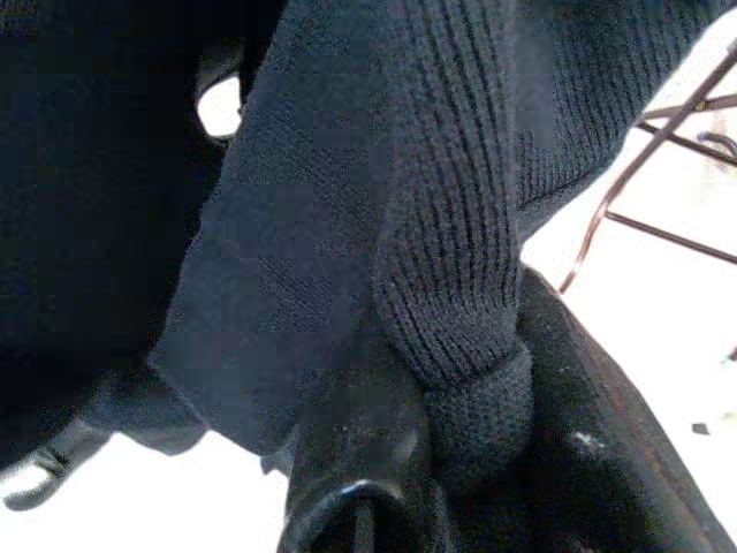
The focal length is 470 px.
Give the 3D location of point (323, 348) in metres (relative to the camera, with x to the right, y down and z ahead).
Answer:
(-0.011, 0.018, 0.108)

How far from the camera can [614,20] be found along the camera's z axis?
7.1cm

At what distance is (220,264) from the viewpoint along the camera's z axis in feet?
0.36

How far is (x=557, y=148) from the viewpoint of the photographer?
7.9 cm

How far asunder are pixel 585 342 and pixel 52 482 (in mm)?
847

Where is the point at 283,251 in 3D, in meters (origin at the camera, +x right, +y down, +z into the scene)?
(-0.019, -0.004, 0.104)

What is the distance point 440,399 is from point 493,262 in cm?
1.9

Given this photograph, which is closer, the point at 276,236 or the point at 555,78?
the point at 555,78

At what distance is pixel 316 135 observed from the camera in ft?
0.30

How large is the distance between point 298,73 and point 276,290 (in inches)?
1.86

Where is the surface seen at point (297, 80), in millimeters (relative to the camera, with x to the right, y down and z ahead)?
(-14, -37, 89)

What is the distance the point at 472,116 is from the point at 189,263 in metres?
0.08

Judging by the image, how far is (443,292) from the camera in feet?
0.20

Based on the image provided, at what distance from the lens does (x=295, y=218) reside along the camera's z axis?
100mm

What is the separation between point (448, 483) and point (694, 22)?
0.08 metres

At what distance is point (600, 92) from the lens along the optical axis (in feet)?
0.25

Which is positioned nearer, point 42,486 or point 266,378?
point 266,378

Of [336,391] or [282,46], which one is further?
[282,46]

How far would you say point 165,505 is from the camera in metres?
0.71

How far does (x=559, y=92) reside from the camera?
0.08 m

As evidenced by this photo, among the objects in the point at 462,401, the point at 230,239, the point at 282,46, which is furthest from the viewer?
the point at 230,239

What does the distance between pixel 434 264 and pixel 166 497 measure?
0.81m

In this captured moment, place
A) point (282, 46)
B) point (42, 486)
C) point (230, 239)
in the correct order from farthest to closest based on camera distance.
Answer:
point (42, 486) → point (230, 239) → point (282, 46)
